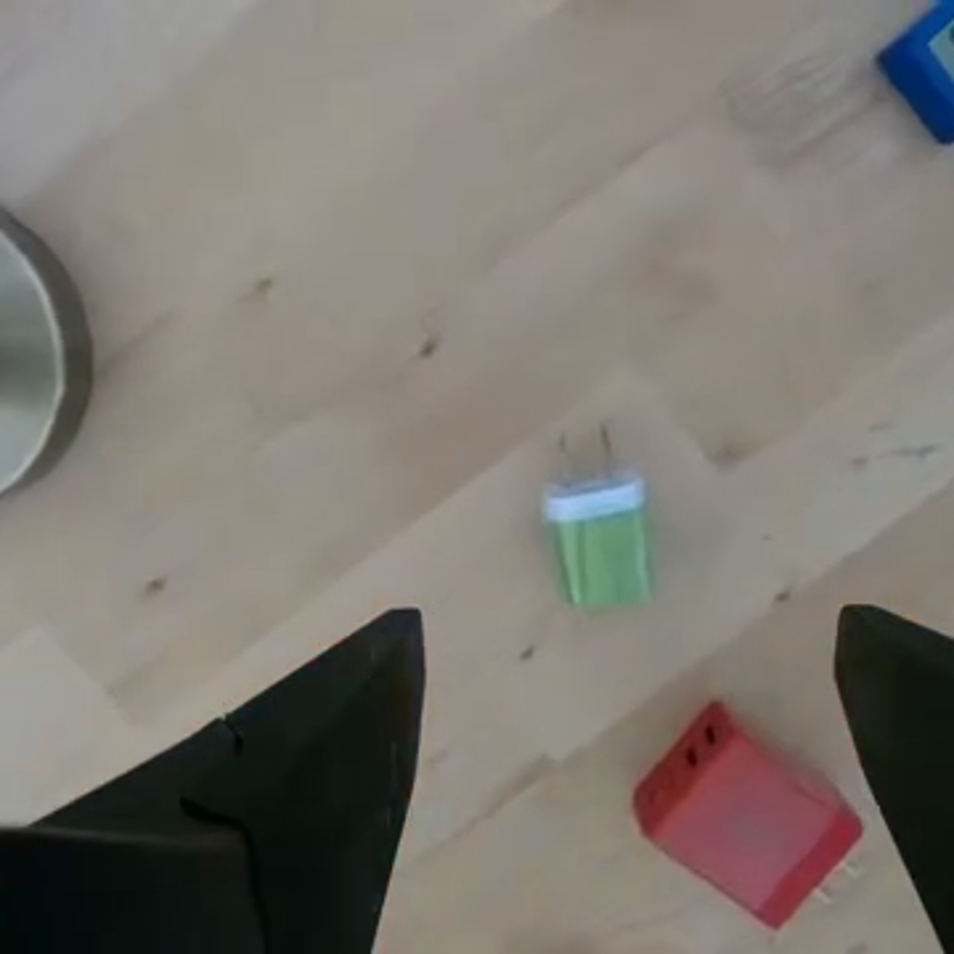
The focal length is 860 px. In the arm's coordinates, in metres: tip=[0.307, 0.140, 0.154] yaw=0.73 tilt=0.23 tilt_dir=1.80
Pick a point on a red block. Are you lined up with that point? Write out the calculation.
Red block: at (745, 814)
Spot straight below the gripper: (527, 472)
Offset right in the image ~ 0.062 m
Offset up in the image ~ -0.100 m
Image right, in the arm's axes = (cos(yaw), sin(yaw)) = (cos(0.73), sin(0.73)) = (0.745, 0.667)
Image up, in the arm's axes = (-sin(yaw), cos(yaw)) = (-0.667, 0.745)
Move = offset right * image right + offset up * image up = 0.062 * (0.745, 0.667) + (-0.100) * (-0.667, 0.745) = (0.113, -0.033) m
New position = tip + move = (0.307, 0.140) + (0.113, -0.033) = (0.420, 0.107) m
Distance to move = sqrt(0.113**2 + (-0.033)**2) = 0.118 m
Lined up (within 0.02 m)? 0.118 >= 0.02, so no
